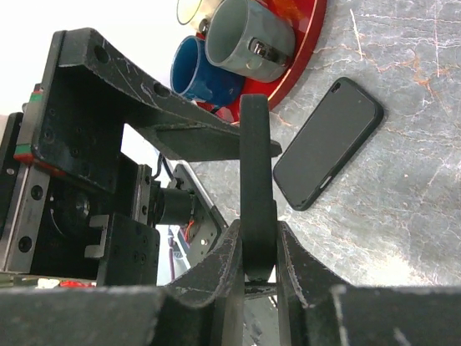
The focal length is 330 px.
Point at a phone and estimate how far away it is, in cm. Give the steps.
Position in the image: (347, 114)
Edges: (282, 191), (366, 92)
Span in the image = sqrt((366 - 282)**2 + (191 - 92)**2) = 130 px
Physical span ~ 14.9 cm
Distance = focal length * physical span / span in the image = 330 * 14.9 / 130 = 37.8 cm
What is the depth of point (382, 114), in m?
0.32
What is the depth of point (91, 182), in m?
0.15
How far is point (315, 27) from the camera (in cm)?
38.9
